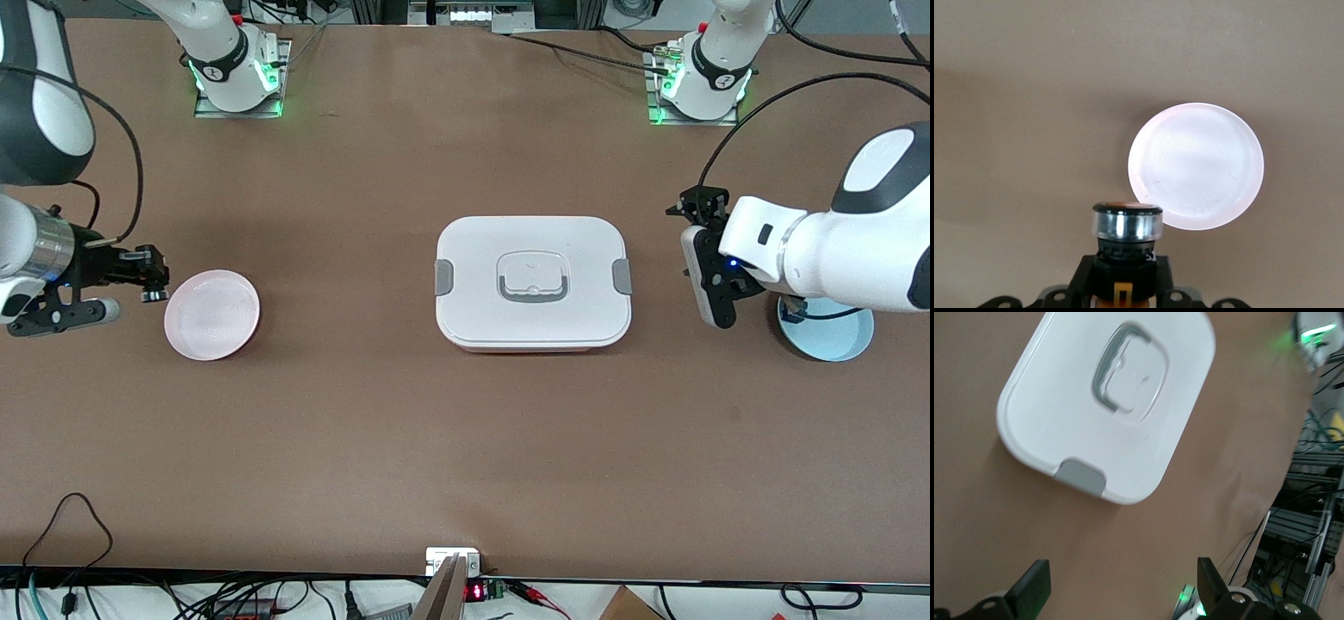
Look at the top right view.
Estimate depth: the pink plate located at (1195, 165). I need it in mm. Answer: Approx. 422 millimetres.
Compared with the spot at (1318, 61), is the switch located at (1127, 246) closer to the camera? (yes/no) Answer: Yes.
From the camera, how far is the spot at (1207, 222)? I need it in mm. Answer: Approx. 438 millimetres.
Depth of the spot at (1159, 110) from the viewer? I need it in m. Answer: Approx. 0.417 metres.
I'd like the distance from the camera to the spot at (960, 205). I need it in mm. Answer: Approx. 516 millimetres.
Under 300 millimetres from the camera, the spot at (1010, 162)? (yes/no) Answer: No.
